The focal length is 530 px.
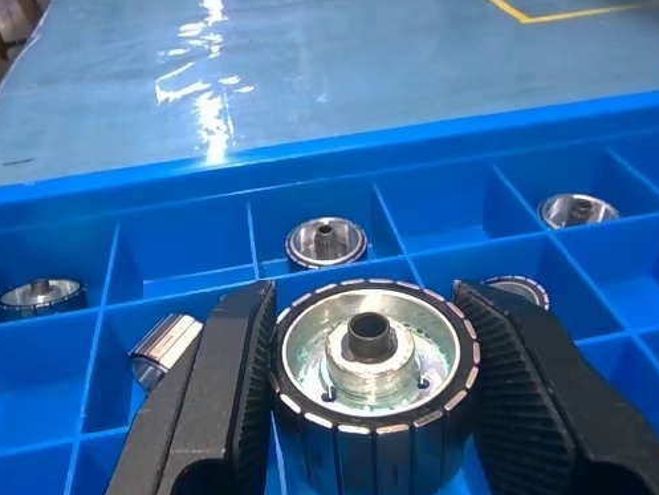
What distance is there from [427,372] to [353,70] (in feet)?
1.323

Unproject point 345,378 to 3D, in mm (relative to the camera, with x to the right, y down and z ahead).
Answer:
(2, 19, 77)

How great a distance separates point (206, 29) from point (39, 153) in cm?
25.4

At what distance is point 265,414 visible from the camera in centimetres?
7.8

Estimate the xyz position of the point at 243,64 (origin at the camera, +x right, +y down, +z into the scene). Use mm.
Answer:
(-78, -165, 464)

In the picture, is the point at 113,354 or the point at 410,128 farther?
the point at 410,128

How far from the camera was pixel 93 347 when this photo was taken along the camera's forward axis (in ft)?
0.547

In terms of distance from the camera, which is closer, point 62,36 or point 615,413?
point 615,413

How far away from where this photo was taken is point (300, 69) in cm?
45.2

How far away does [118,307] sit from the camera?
18.0 cm

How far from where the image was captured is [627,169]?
9.26 inches

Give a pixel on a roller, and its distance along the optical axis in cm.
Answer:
[373, 362], 7.7 cm

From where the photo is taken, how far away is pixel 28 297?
199 mm

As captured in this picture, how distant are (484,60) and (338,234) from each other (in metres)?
0.312

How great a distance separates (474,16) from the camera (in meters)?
0.545

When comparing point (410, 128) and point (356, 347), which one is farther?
point (410, 128)

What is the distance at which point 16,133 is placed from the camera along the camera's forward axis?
38.0 cm

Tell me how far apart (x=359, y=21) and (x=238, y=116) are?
0.227 metres
